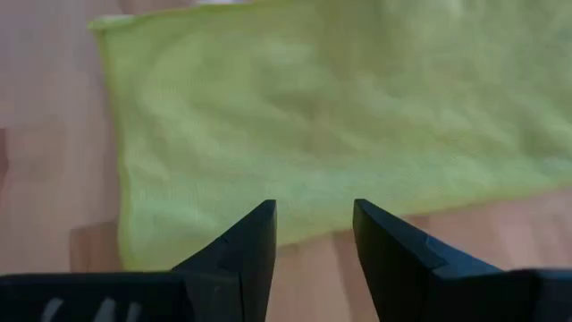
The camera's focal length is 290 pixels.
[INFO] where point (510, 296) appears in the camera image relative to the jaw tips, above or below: below
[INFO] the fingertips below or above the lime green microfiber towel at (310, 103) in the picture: below
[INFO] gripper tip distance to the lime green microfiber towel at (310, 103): 8.0 centimeters
